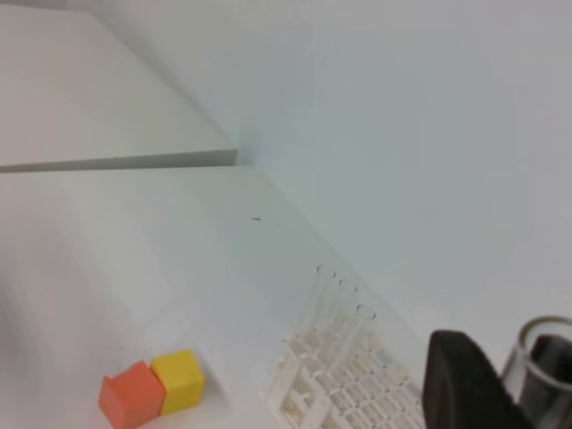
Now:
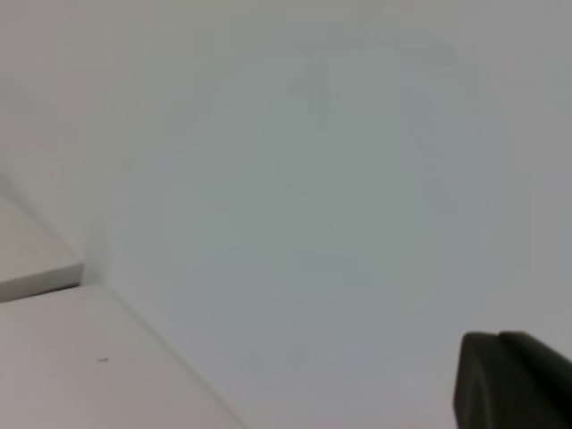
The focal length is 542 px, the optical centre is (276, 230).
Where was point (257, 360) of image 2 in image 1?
[384, 212]
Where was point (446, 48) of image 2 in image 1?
out of view
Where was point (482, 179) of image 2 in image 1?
out of view
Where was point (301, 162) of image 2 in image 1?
[451, 36]
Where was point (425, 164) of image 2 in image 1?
[564, 37]
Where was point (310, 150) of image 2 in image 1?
[460, 25]
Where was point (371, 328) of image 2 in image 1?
[491, 184]
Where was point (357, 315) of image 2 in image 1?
[480, 172]
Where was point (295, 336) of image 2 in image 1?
[421, 192]
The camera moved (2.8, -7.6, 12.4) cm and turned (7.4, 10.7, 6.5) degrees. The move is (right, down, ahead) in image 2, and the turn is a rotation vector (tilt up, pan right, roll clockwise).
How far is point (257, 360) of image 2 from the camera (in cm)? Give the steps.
Match in image 1: (384, 212)
Lens distortion: small
With the camera's turn undone = (384, 212) rotated by (-7.4, -10.7, -6.5) degrees = (283, 276)
Disparity in y = 276 − 360 = -84 px
Pixels from centre = 276 − 230 = 46 px
Depth = (focal length × move down − pixels from centre × move ahead) / disparity = (542 × (-7.6) − 46 × 12.4) / (-84) = (-4119.2 − 570.4) / (-84) = -4689.6 / (-84) = 55.8 cm
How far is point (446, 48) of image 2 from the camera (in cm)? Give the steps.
Match in image 1: out of view, so can't triangulate
Depth by eye ≈ 37.6 cm
